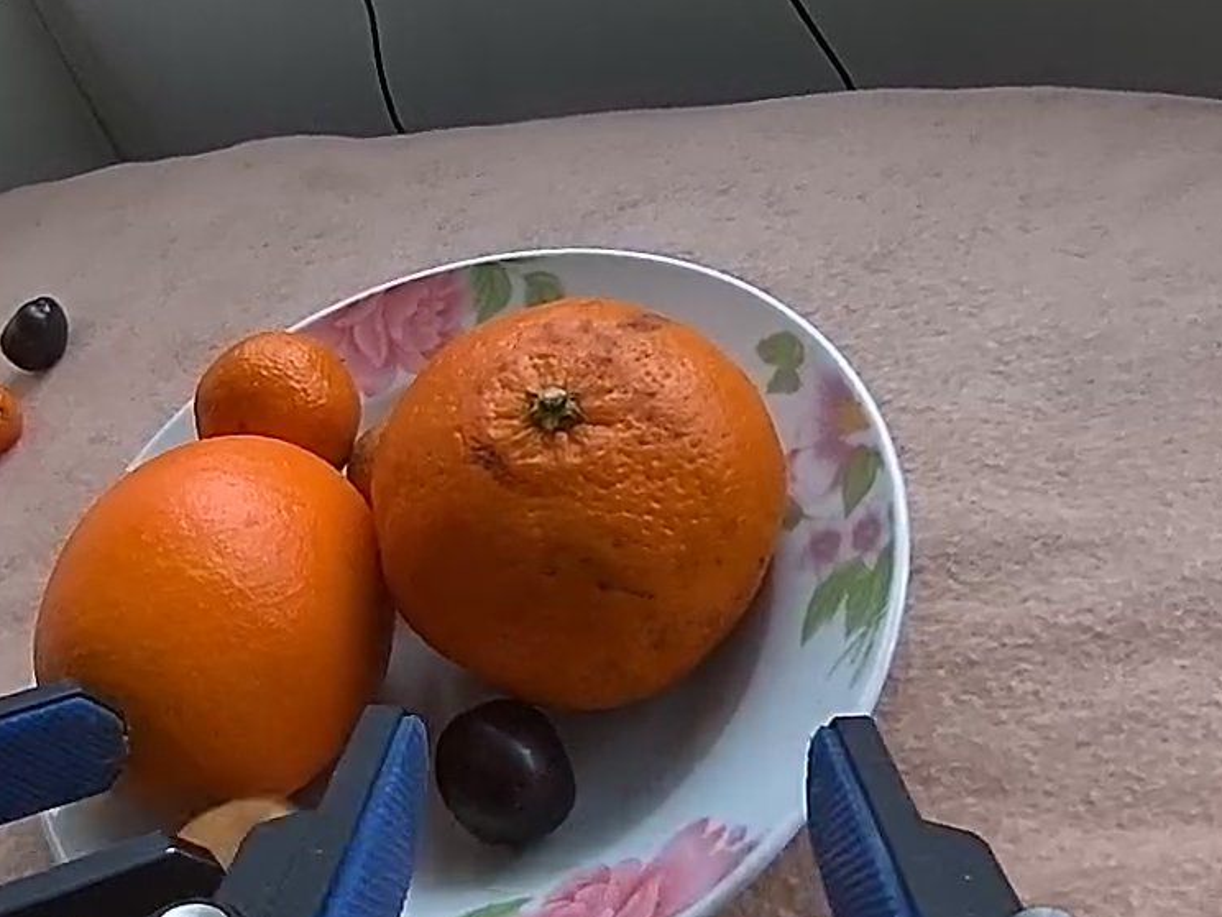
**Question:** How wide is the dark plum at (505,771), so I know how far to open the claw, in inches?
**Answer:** I'd estimate 0.9 in.

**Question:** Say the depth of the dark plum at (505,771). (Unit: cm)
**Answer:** Its depth is about 16.0 cm.

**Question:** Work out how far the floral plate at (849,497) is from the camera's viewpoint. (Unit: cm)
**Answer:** That's 17.4 cm.

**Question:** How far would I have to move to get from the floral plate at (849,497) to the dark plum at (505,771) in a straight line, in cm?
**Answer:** Close to 7.5 cm.

